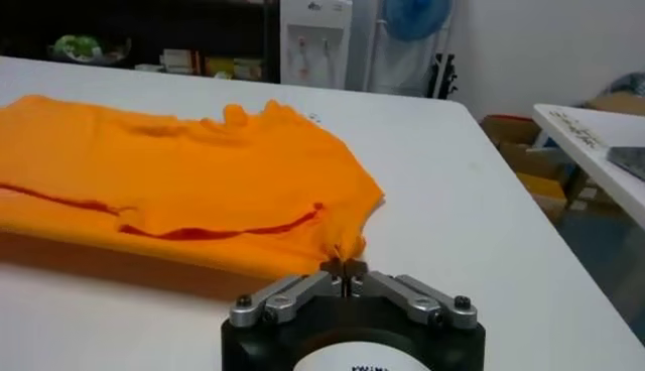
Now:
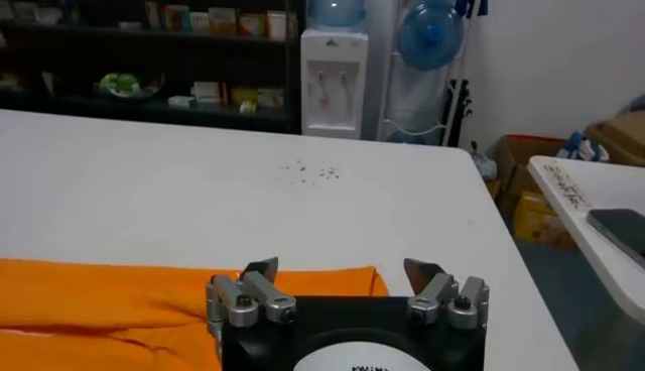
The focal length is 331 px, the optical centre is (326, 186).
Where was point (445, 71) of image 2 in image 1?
[432, 44]
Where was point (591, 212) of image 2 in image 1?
[611, 149]
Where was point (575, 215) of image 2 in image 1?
[593, 154]
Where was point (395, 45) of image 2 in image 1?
[380, 14]
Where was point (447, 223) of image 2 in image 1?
[447, 167]
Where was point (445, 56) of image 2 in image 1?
[433, 24]
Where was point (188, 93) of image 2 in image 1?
[157, 61]
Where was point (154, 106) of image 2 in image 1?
hidden
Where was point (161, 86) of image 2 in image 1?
[127, 52]
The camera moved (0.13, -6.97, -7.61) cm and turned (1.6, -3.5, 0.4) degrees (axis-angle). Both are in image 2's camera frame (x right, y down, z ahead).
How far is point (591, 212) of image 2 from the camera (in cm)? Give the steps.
Same point in image 1: (611, 149)
Lens distortion: small
With the camera's turn undone = (611, 149) rotated by (-1.6, 3.5, -0.4) degrees = (647, 154)
Shift in y = 154 - 212 = -58 px
Pixels from centre = 154 - 186 = -32 px
Depth = (focal length * move down - pixels from centre * move ahead) / shift = (331 * (-6.97) - (-32) * (-7.61)) / (-58) = (-2307.07 - 243.52) / (-58) = -2550.59 / (-58) = 44.0 cm
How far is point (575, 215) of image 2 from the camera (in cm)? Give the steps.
Same point in image 1: (593, 154)
Lens distortion: small
With the camera's turn undone = (593, 154) rotated by (-1.6, 3.5, -0.4) degrees = (627, 160)
Shift in y = 160 - 215 = -55 px
Pixels from centre = 160 - 186 = -26 px
Depth = (focal length * move down - pixels from centre * move ahead) / shift = (331 * (-6.97) - (-26) * (-7.61)) / (-55) = (-2307.07 - 197.86) / (-55) = -2504.93 / (-55) = 45.5 cm
